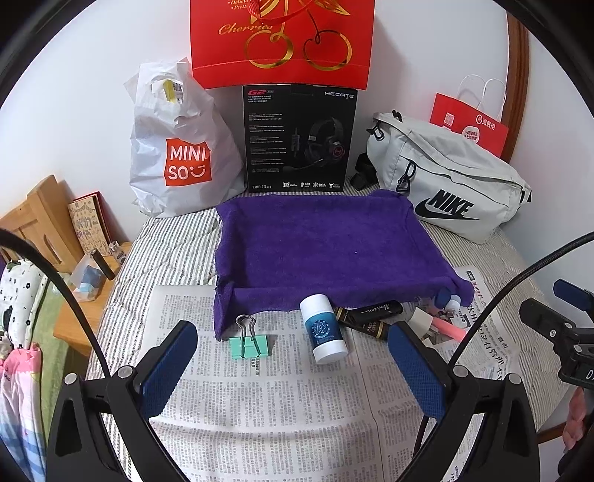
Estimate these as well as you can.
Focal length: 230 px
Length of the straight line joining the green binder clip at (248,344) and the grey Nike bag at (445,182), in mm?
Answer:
435 mm
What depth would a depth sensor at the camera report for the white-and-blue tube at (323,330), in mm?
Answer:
228 mm
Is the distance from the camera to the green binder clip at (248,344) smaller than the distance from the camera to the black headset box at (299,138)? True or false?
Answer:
True
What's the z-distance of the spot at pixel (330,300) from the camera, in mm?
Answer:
272 mm
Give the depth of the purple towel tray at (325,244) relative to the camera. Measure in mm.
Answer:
364 mm
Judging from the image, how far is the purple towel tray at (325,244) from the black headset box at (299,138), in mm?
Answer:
213 mm
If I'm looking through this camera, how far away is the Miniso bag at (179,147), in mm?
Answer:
312 mm
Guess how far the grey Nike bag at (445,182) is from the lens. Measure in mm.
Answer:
351 mm
